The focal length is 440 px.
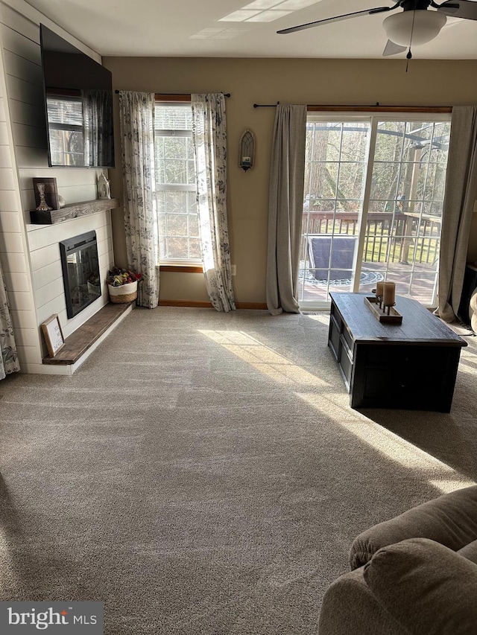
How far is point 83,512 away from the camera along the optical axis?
6.78 ft

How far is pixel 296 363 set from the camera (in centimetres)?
373

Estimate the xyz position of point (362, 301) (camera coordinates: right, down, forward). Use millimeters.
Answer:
(1050, -139, 3705)

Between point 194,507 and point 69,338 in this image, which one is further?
point 69,338

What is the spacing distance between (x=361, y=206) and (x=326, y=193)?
424mm

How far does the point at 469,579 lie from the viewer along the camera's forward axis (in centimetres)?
92

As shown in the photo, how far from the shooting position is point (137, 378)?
3416 mm

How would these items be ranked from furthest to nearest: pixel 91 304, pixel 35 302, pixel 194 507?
pixel 91 304, pixel 35 302, pixel 194 507

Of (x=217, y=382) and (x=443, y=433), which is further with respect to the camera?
(x=217, y=382)

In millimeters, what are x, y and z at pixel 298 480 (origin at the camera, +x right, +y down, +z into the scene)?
(318, 865, 2320)

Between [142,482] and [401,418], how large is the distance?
1744mm

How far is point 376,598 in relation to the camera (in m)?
1.05

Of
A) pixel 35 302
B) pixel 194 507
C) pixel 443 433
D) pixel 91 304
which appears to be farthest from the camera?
pixel 91 304

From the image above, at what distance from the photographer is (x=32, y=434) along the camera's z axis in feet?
8.77

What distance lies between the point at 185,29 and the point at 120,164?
1633mm

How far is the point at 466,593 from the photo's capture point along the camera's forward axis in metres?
0.89

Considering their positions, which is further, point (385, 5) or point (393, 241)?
point (393, 241)

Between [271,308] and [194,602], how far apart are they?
11.9 feet

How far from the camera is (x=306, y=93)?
177 inches

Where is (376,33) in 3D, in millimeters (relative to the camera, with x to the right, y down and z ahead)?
(1104, -2285, 3514)

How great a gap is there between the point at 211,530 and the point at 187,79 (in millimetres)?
4259

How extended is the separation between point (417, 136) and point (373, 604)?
4.67 metres

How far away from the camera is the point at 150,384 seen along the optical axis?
3.33m
